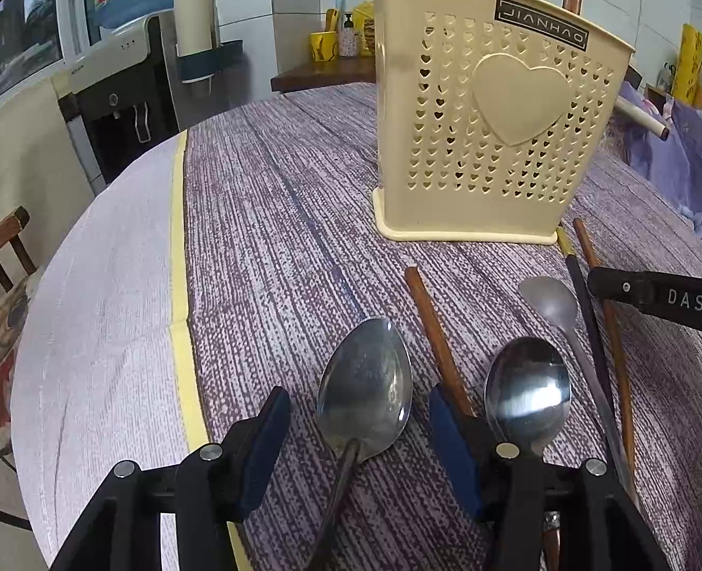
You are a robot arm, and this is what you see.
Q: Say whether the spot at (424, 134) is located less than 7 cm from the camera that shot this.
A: No
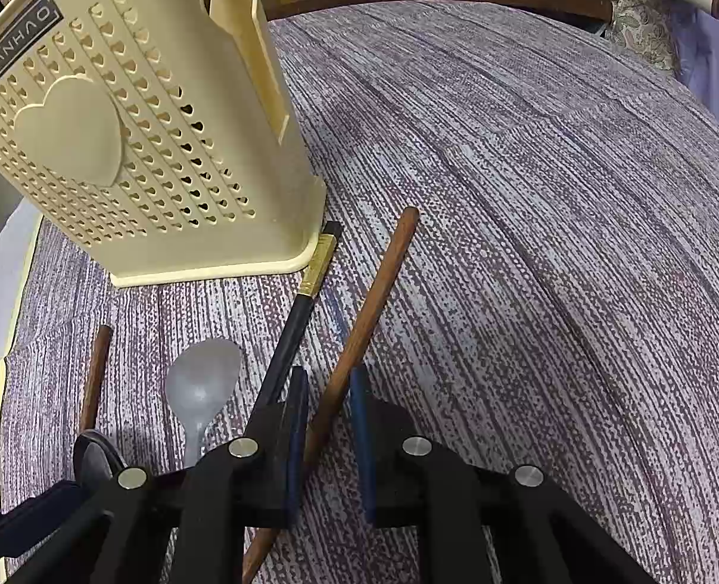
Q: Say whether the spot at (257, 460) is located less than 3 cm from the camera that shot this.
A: No
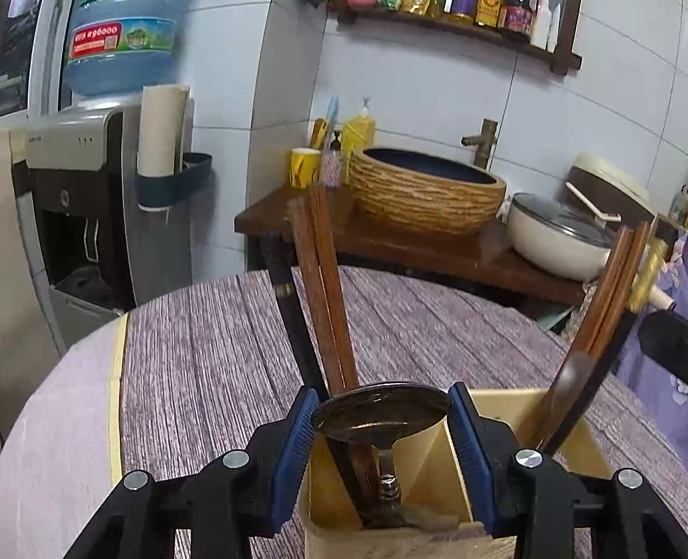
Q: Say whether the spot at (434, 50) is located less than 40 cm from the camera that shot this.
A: No
